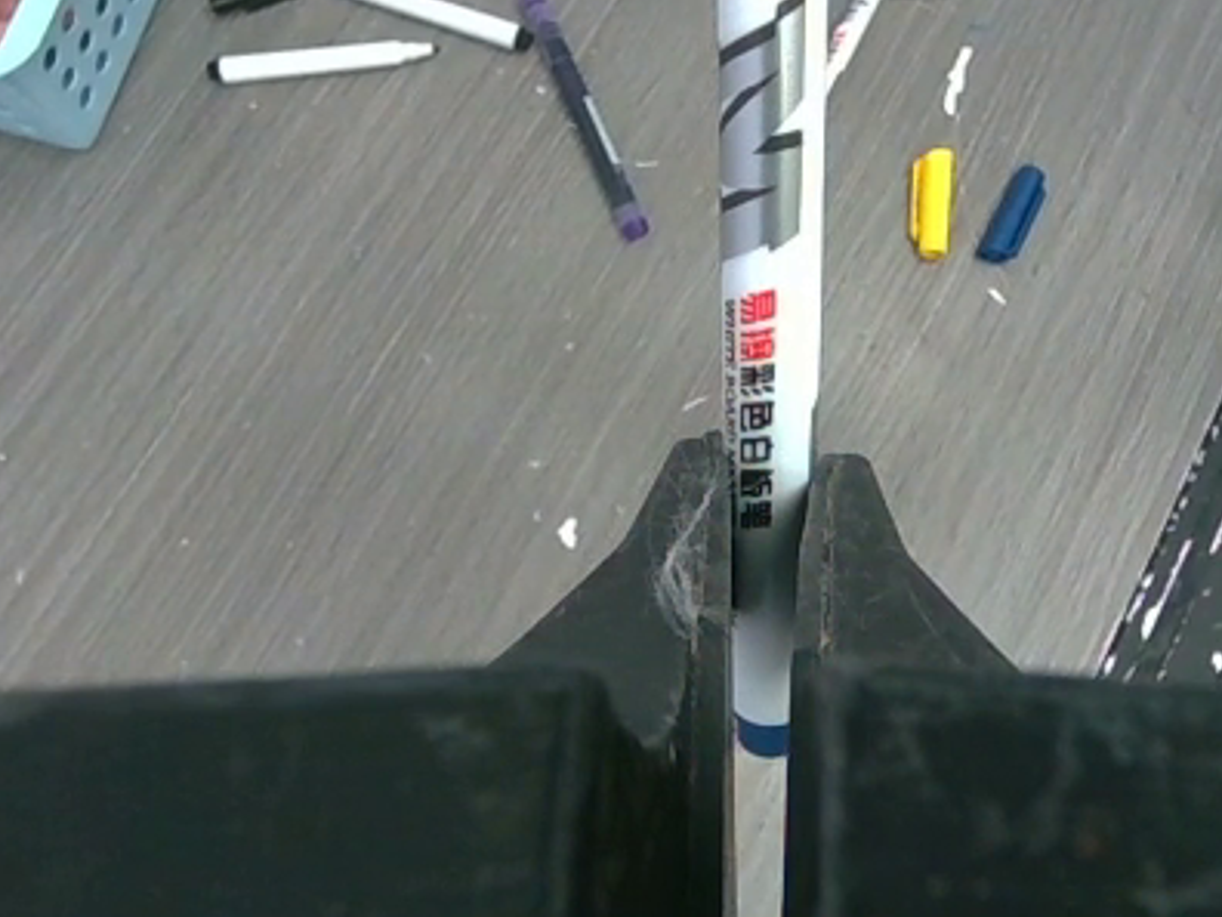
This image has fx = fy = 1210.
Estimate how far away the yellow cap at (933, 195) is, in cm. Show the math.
True span ≈ 4.3 cm
Opposite edges: (933, 149), (933, 257)
Apparent span = 257 - 149 = 108 px
Distance = focal length * true span / apparent span = 1210 * 4.3 / 108 = 48.2 cm
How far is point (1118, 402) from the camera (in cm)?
46.3
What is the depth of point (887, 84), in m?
0.486
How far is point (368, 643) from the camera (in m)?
0.412
